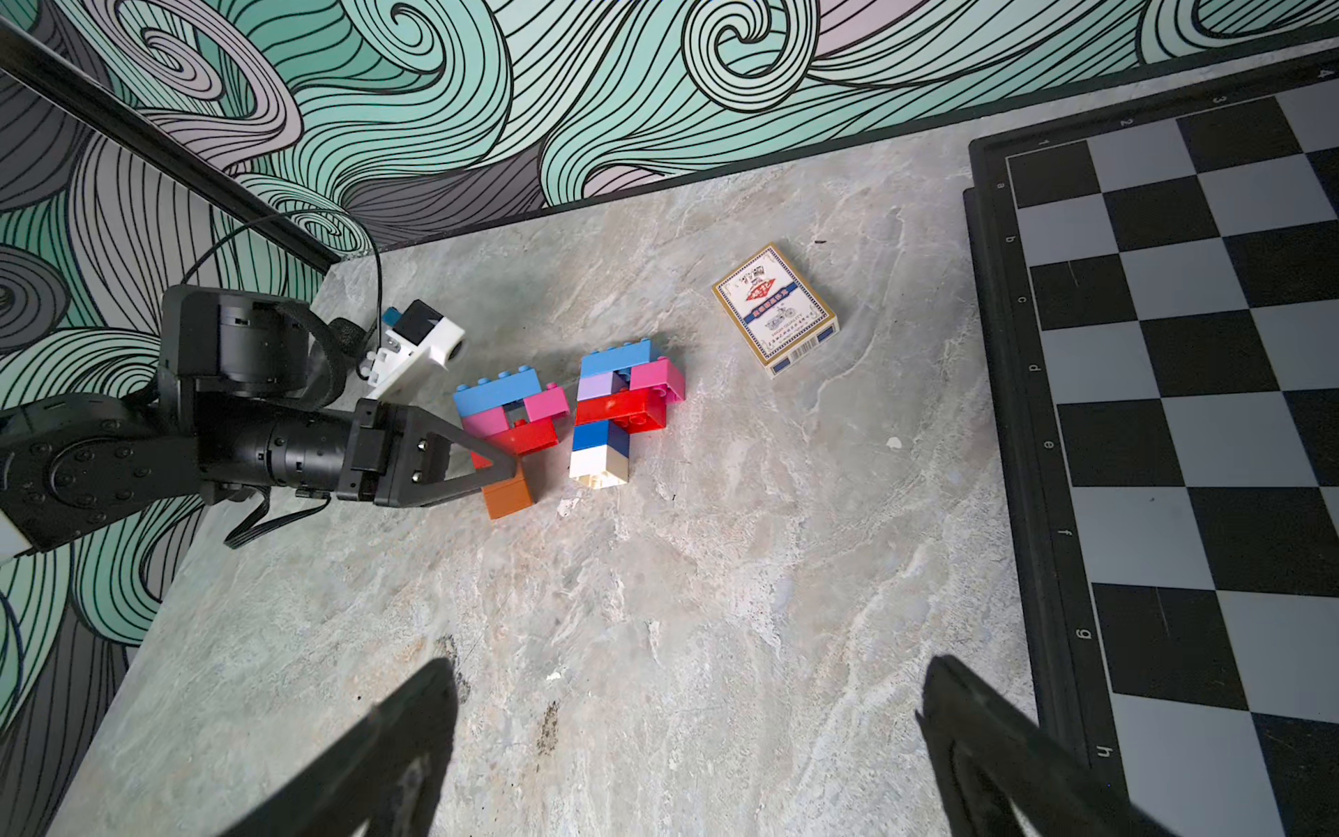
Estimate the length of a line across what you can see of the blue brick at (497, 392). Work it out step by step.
True size ≈ 7.1 cm
Opposite edges: (456, 405), (538, 380)
Size in pixels = √((538 - 456)² + (405 - 380)²) = 86 px
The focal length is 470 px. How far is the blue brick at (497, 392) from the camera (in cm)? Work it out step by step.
Depth = focal length × true size / size in pixels = 470 × 7.1 / 86 = 38.8 cm
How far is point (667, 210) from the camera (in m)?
0.451
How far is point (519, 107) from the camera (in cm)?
47.7
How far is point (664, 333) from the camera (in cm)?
39.5
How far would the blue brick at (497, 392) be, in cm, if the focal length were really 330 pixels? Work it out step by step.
Depth = focal length × true size / size in pixels = 330 × 7.1 / 86 = 27.2 cm
